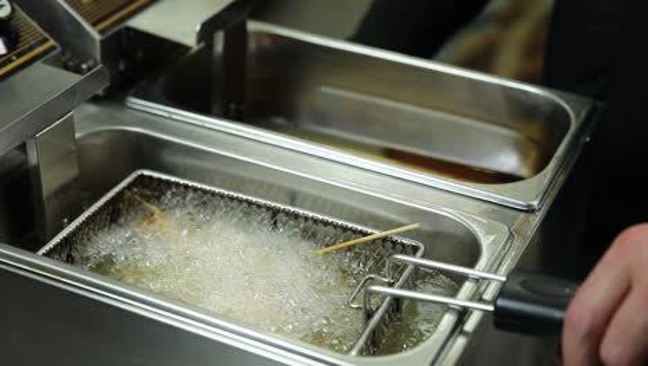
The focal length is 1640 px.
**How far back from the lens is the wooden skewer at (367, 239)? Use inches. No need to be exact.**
42 inches

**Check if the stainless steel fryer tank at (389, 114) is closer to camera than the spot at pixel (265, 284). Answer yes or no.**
no

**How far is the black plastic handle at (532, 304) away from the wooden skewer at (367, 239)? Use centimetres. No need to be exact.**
18 centimetres

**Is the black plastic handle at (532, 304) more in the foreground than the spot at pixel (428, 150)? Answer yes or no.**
yes

